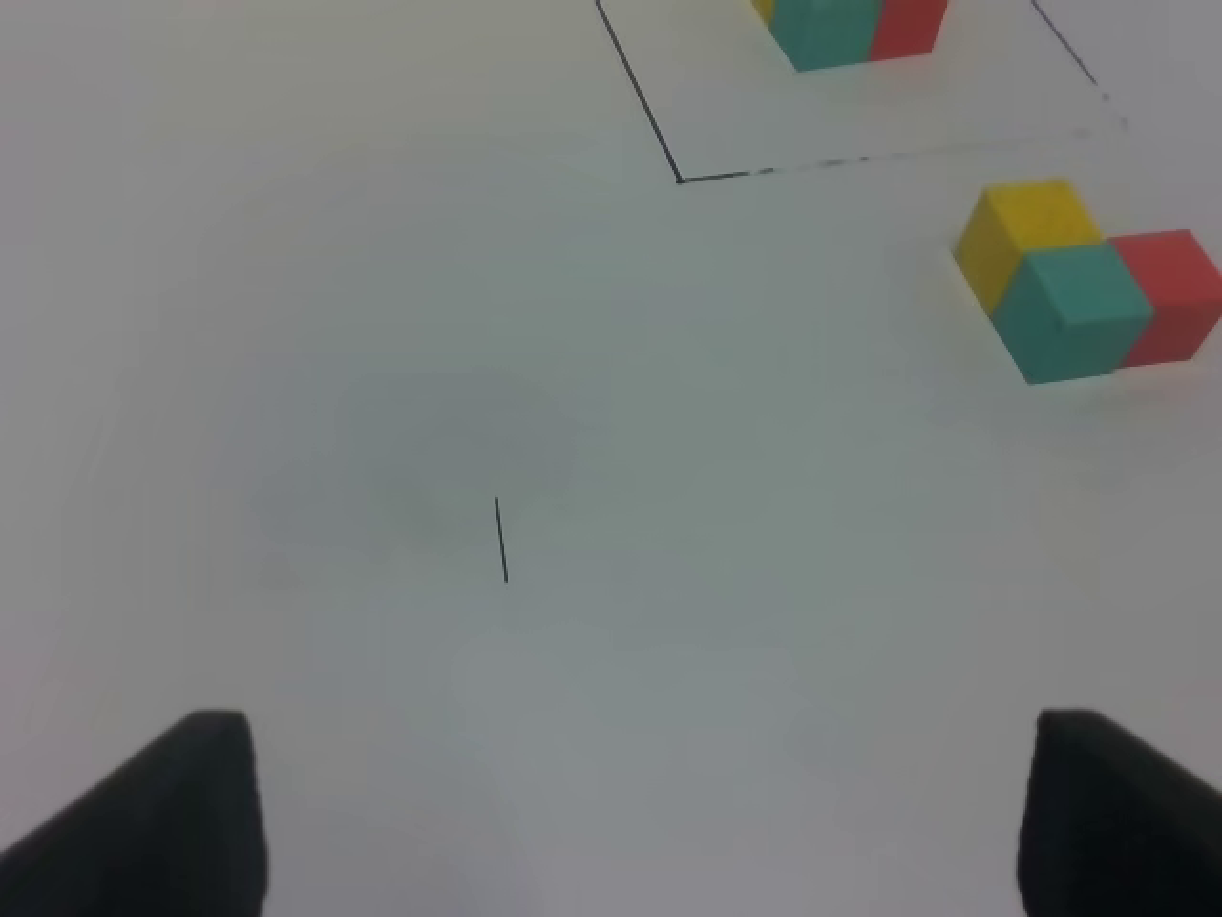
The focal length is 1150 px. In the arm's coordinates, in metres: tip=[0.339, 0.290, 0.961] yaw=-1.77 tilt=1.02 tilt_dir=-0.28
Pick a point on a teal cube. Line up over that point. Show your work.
Teal cube: pixel (1072, 316)
Where the gripper would land: below the picture
Gap right in the picture ≈ 0.201 m
Gap up in the picture ≈ 0.261 m
Picture right, in the arm's axes = (cos(yaw), sin(yaw)) = (cos(-1.77), sin(-1.77)) = (-0.198, -0.980)
Picture up, in the arm's axes = (-sin(yaw), cos(yaw)) = (0.980, -0.198)
Move = gap right · picture right + gap up · picture up = 0.201 · (-0.198, -0.980) + 0.261 · (0.980, -0.198) = (0.216, -0.249) m
Goal = tip + move = (0.339, 0.290) + (0.216, -0.249) = (0.555, 0.041) m
Distance to move = √(0.216² + (-0.249)²) = 0.330 m
Lined up to begin with (within 0.02 m)? 0.330 ≥ 0.02, so no
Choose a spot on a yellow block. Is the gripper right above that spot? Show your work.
Yellow block: pixel (1024, 218)
Where the gripper would land: below the picture
Gap right in the picture ≈ 0.192 m
Gap up in the picture ≈ 0.312 m
Picture right, in the arm's axes = (cos(yaw), sin(yaw)) = (cos(-1.77), sin(-1.77)) = (-0.198, -0.980)
Picture up, in the arm's axes = (-sin(yaw), cos(yaw)) = (0.980, -0.198)
Move = gap right · picture right + gap up · picture up = 0.192 · (-0.198, -0.980) + 0.312 · (0.980, -0.198) = (0.268, -0.250) m
Goal = tip + move = (0.339, 0.290) + (0.268, -0.250) = (0.607, 0.040) m
Distance to move = √(0.268² + (-0.250)²) = 0.367 m
Lined up (within 0.02 m)? 0.367 ≥ 0.02, so no
